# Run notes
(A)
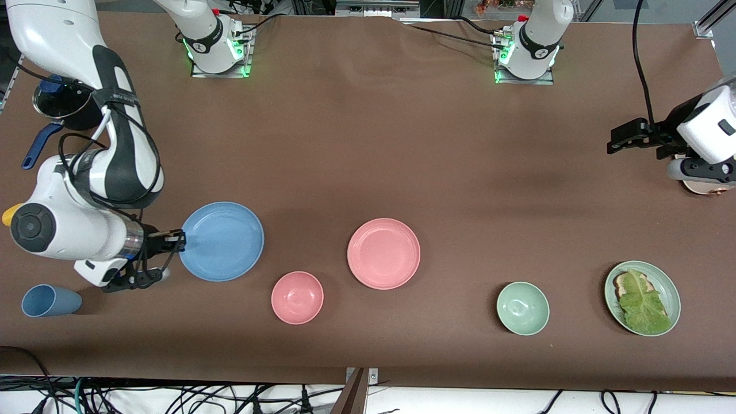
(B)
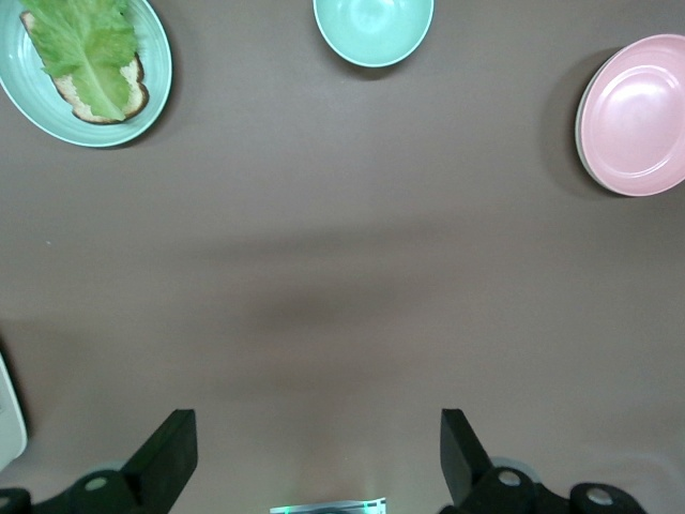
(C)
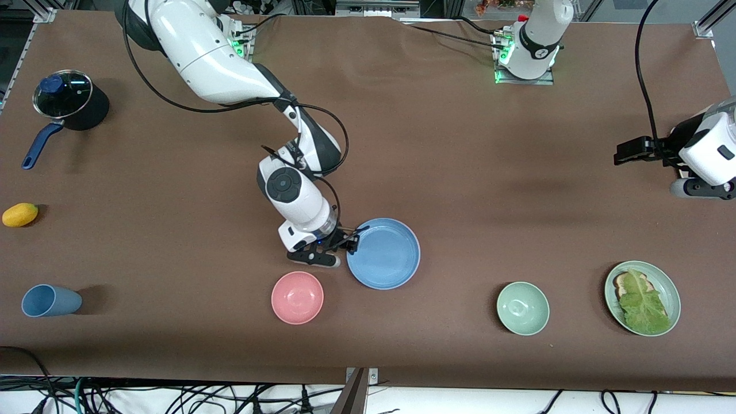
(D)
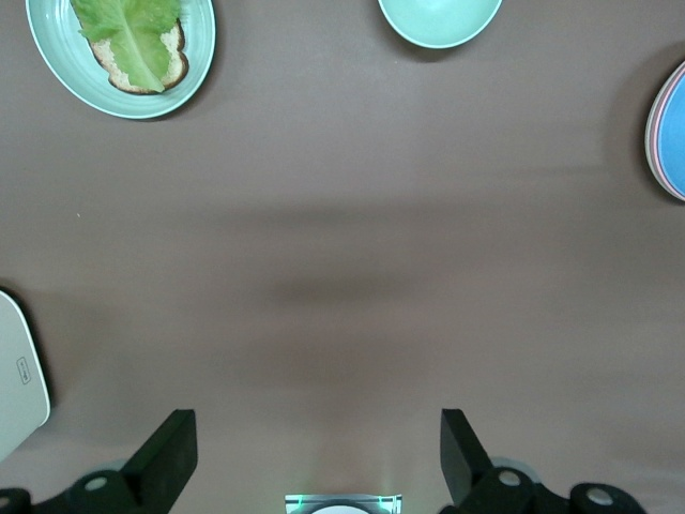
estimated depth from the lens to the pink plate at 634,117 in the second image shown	55.2 centimetres
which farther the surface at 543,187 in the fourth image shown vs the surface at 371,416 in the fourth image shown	the surface at 371,416 in the fourth image shown
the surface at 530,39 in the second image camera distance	52.7 centimetres
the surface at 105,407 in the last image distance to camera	62.6 centimetres
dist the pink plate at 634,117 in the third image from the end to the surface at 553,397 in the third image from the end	43.2 centimetres
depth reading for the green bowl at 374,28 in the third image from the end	50.1 centimetres
